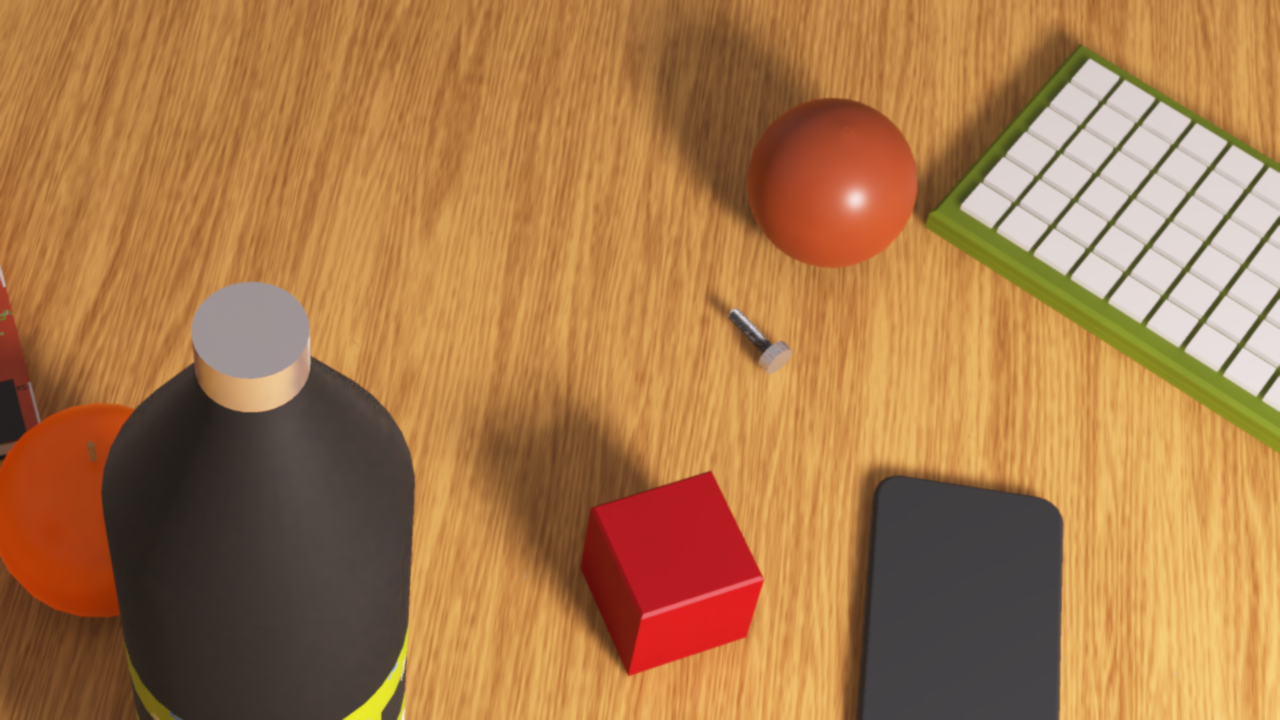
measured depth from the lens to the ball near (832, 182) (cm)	97.3
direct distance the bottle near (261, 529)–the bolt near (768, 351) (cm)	38.4
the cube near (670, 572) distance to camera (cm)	88.1
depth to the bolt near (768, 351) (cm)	98.5
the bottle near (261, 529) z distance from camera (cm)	63.7
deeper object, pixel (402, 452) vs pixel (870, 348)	pixel (870, 348)
